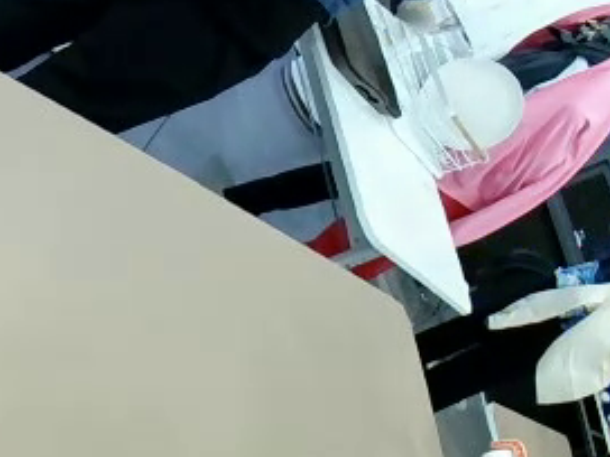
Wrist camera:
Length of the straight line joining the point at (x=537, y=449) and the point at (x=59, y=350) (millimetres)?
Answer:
Somewhere around 2102 millimetres.
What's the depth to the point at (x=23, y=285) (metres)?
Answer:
About 0.539 metres from the camera.
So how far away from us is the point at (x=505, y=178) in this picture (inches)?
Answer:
Roughly 86.6 inches from the viewpoint.
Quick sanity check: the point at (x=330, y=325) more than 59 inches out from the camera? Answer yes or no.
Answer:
no
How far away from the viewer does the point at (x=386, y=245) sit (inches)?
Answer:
Close to 53.9 inches.
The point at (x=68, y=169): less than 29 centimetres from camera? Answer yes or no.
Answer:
no
